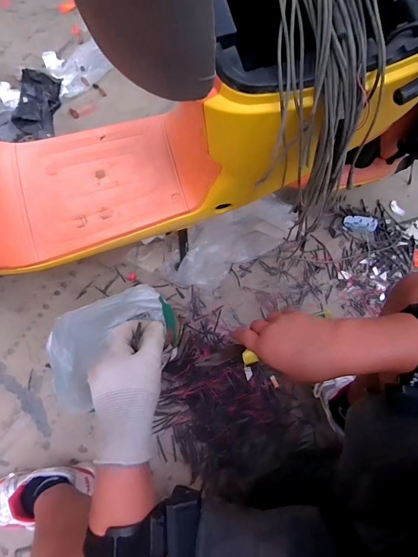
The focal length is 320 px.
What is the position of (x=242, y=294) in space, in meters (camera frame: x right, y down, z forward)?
(0.094, 0.044, 0.881)

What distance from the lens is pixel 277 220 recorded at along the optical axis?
2.963 feet

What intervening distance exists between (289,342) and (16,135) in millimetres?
1117

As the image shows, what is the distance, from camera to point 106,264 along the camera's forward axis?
922 mm

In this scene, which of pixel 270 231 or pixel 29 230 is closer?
pixel 29 230

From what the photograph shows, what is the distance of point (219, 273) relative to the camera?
0.881 metres

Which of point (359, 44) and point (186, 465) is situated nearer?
point (359, 44)

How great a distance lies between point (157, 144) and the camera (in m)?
0.689

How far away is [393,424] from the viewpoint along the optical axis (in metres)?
0.421

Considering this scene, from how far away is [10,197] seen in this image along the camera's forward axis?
25.73 inches

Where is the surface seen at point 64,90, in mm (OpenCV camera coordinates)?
(-500, -655, 1112)

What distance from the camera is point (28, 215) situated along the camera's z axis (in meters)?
0.673

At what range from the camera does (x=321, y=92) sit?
1.150 feet

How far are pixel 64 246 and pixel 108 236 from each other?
91 mm

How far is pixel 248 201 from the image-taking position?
0.669 meters

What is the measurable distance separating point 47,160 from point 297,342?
652 millimetres

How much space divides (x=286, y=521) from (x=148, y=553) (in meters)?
0.272

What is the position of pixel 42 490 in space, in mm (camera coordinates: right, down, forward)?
(-326, 418, 653)

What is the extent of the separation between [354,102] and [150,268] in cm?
68.7

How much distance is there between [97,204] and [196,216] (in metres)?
0.214

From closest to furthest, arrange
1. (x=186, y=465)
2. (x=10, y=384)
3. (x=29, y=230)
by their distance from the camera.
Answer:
(x=29, y=230) < (x=186, y=465) < (x=10, y=384)

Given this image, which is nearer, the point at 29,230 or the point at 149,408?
the point at 149,408

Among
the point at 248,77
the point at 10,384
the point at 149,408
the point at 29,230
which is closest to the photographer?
the point at 149,408
